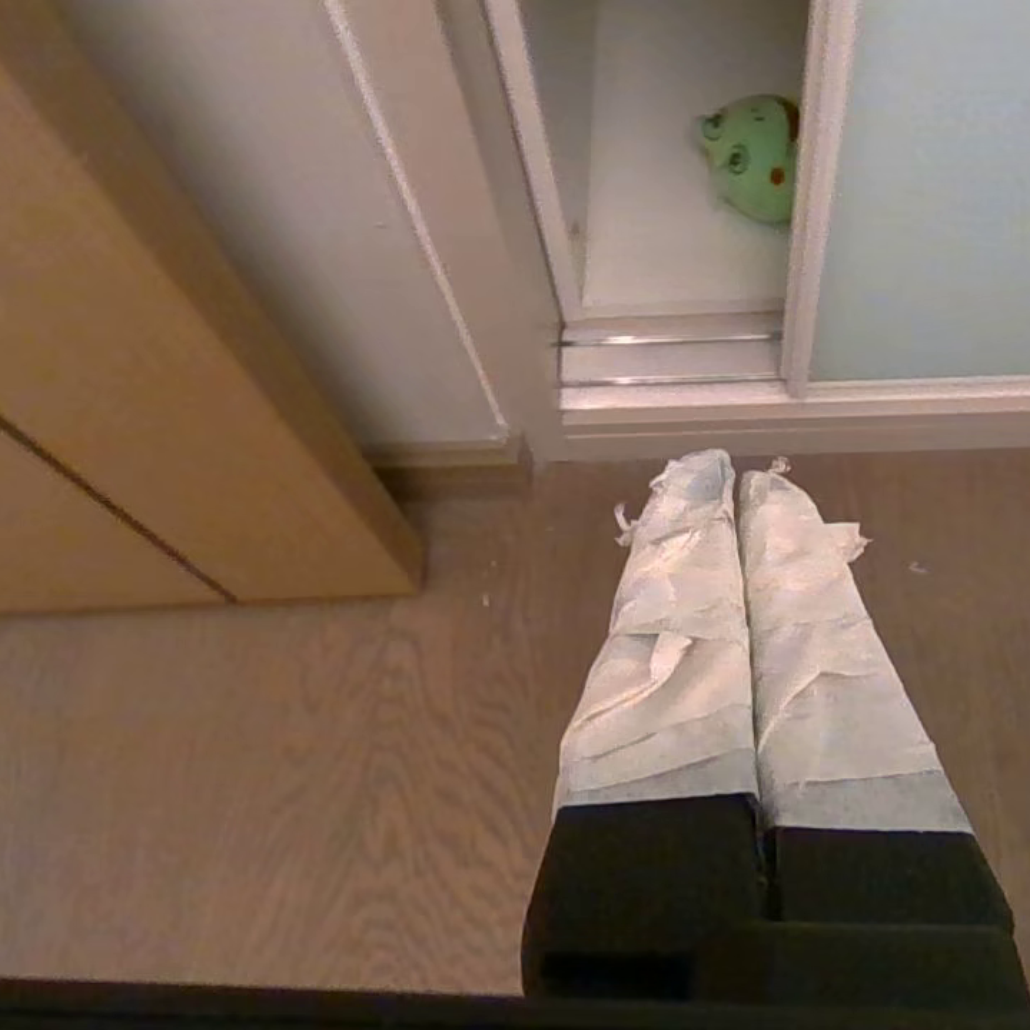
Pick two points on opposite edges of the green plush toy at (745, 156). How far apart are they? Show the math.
Actual size: about 10.4 cm
Edge pixels: (742, 217), (750, 94)
Size in pixels = sqrt((750 - 742)^2 + (217 - 94)^2) = 123 px
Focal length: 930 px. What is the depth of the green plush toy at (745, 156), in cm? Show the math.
Distance from the camera = focal length * actual size / size in pixels = 930 * 10.4 / 123 = 78.6 cm
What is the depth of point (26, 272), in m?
0.417
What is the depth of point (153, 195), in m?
0.411
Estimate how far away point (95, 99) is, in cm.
37.2
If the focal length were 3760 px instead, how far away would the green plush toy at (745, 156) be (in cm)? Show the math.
Distance from the camera = focal length * actual size / size in pixels = 3760 * 10.4 / 123 = 317.9 cm
